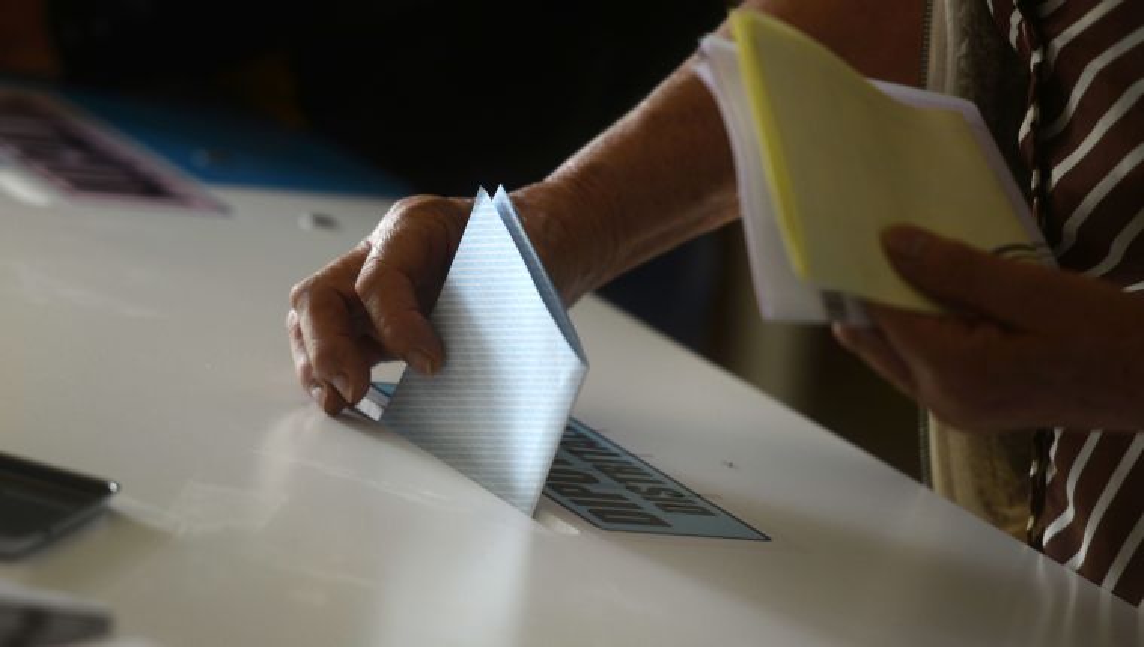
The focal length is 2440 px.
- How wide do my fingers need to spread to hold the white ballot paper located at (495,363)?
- 90 mm
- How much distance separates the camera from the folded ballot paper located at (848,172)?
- 1093 mm
